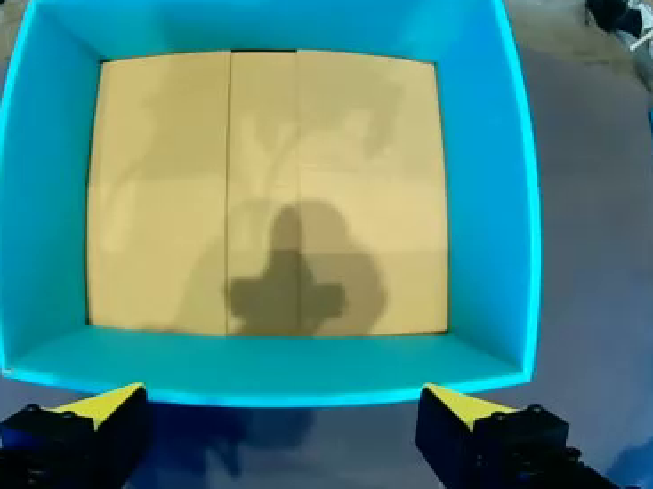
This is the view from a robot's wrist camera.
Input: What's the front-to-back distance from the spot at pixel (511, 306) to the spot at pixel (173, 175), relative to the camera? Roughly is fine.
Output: 0.08 m
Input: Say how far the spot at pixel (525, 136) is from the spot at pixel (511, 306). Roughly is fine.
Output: 0.12 m
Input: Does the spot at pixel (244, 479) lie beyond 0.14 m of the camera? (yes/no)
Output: yes
